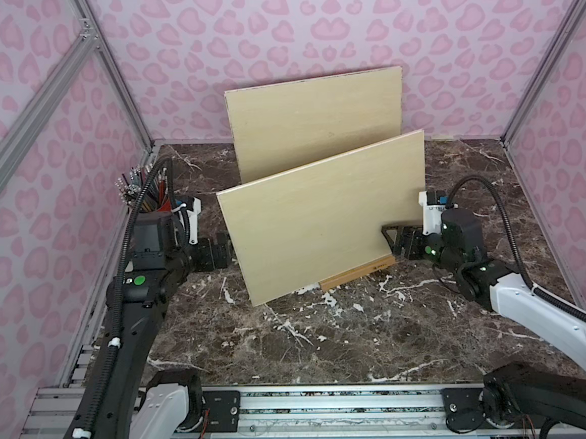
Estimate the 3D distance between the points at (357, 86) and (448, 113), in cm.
40.3
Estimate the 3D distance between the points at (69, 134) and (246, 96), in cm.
42.8
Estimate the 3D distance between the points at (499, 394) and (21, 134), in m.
0.981
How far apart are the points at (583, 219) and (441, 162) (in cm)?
38.8
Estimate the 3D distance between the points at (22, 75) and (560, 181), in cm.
131.3
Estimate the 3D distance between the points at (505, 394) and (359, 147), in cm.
50.4
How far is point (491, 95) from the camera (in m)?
1.151
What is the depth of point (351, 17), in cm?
96.4
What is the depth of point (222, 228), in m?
1.034
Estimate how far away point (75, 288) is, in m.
0.915
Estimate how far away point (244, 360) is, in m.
0.817
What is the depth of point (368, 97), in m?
0.959
